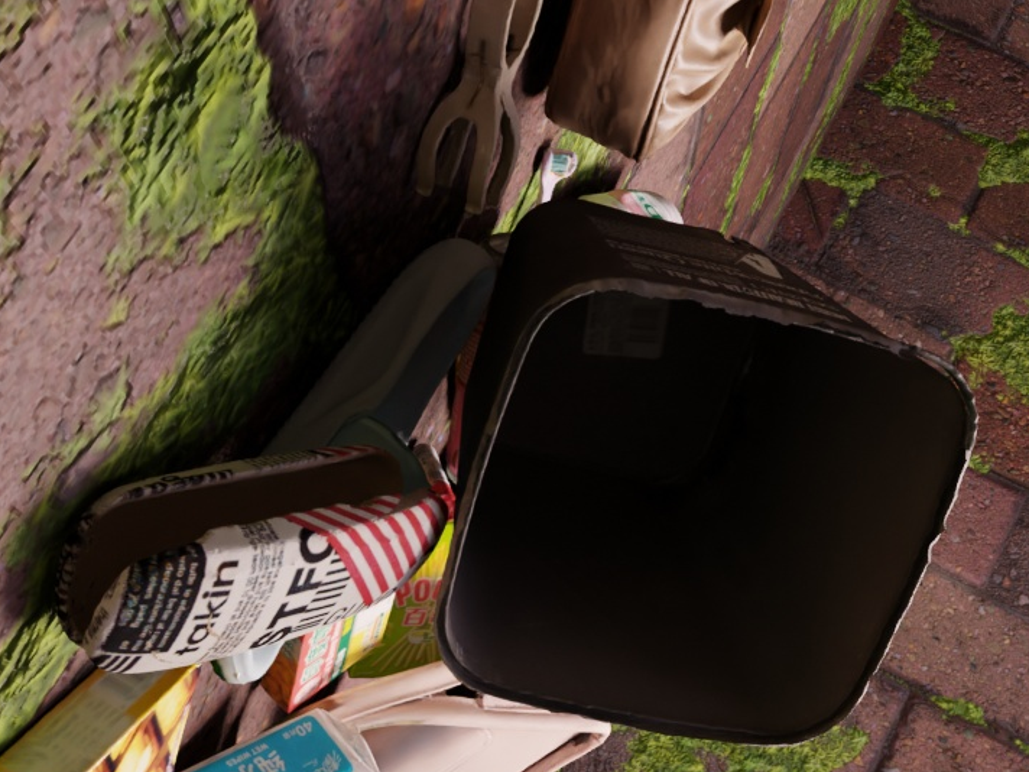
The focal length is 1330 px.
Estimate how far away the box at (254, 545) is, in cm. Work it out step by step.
Opposite edges: (56, 587), (442, 530)
Actual size across the line of sight ≈ 14.9 cm
Size in the image = √((442 - 56)² + (587 - 530)²) = 390 px
Distance from the camera = focal length · actual size / size in the image = 1330 · 14.9 / 390 = 50.8 cm
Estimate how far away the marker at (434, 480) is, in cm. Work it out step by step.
Opposite edges: (418, 441), (453, 517)
Actual size across the line of sight ≈ 4.9 cm
Size in the image = √((453 - 418)² + (517 - 441)²) = 84 px
Distance from the camera = focal length · actual size / size in the image = 1330 · 4.9 / 84 = 77.6 cm
